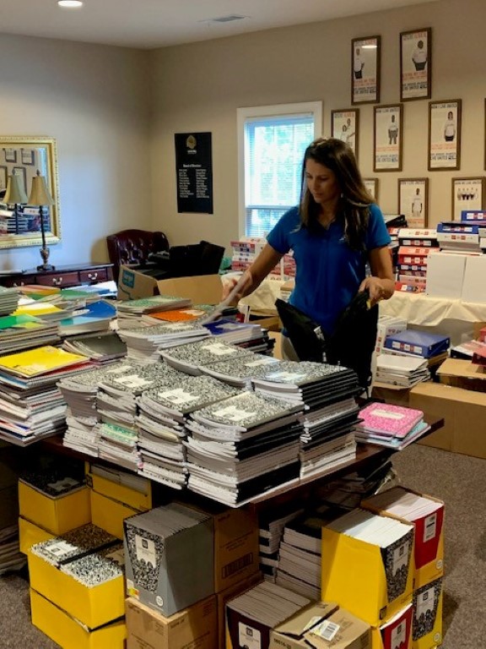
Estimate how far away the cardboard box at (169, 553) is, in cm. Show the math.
Edge pixels: (169, 504), (169, 616)
Real size ~ 31.3 cm
Apparent size = 616 - 504 = 112 px
Focal length ~ 740 px
Depth = focal length * real size / apparent size = 740 * 31.3 / 112 = 206.8 cm
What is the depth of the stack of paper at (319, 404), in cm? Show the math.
Edge pixels: (303, 362), (303, 477)
Real size ~ 31.8 cm
Apparent size = 477 - 362 = 115 px
Depth = focal length * real size / apparent size = 740 * 31.8 / 115 = 204.6 cm
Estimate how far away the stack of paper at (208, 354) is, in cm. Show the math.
Edge pixels: (170, 366), (243, 348)
Real size ~ 24.0 cm
Apparent size = sqrt((243 - 170)**2 + (366 - 348)**2) = 75 px
Depth = focal length * real size / apparent size = 740 * 24.0 / 75 = 236.8 cm
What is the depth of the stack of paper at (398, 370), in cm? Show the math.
Edge pixels: (374, 367), (430, 374)
Real size ~ 33.3 cm
Apparent size = sqrt((430 - 374)**2 + (374 - 367)**2) = 56 px
Depth = focal length * real size / apparent size = 740 * 33.3 / 56 = 440.0 cm
